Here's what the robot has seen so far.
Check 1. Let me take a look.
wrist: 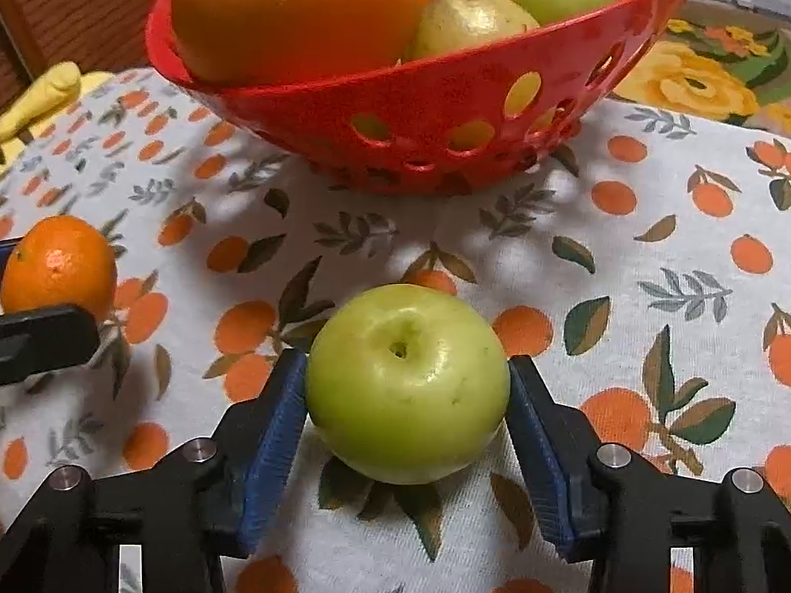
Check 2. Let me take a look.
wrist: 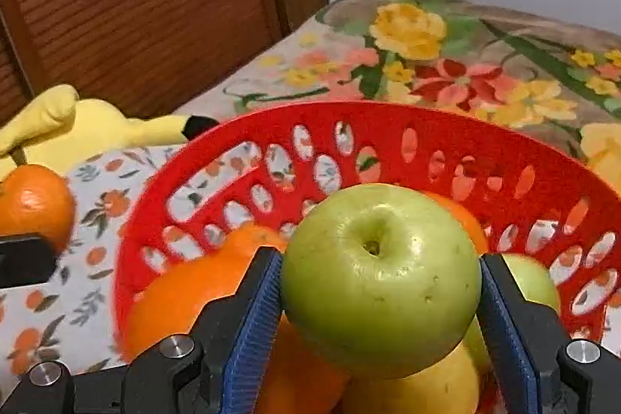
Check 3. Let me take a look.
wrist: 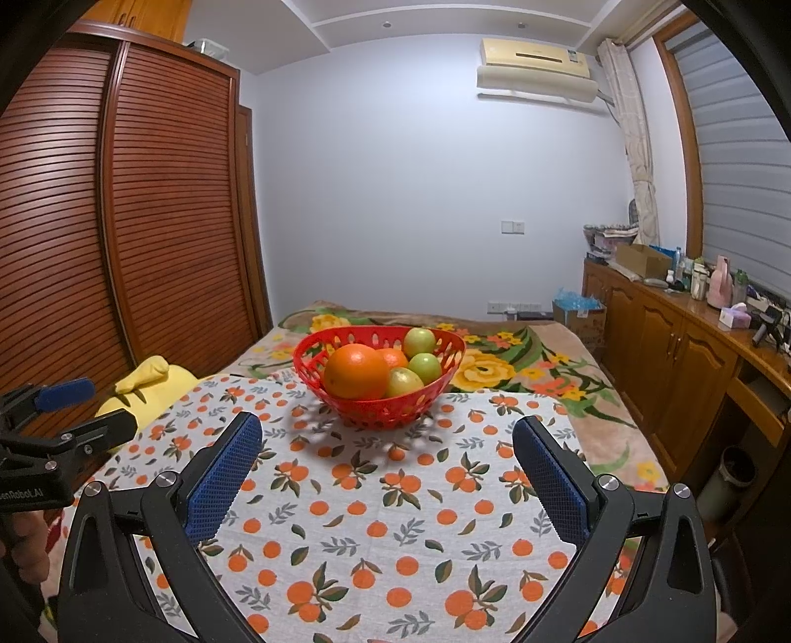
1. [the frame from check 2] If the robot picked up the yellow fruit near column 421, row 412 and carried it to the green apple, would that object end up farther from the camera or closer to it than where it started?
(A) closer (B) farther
A
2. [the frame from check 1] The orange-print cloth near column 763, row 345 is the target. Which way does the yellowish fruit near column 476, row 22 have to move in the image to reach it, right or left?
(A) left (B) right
B
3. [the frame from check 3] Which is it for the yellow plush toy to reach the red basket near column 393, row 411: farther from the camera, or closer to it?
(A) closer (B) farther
A
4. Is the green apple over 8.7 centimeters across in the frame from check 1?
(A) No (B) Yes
A
